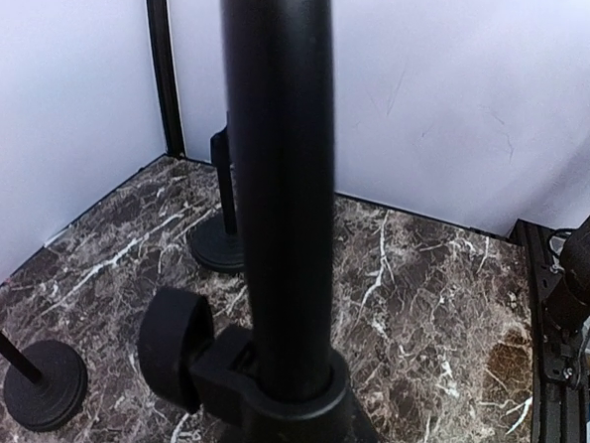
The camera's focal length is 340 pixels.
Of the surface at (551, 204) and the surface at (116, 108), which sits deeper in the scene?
The surface at (116, 108) is more distant.
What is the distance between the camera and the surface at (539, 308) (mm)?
356 mm from the camera.
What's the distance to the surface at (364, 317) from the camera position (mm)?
Estimated at 371 mm.
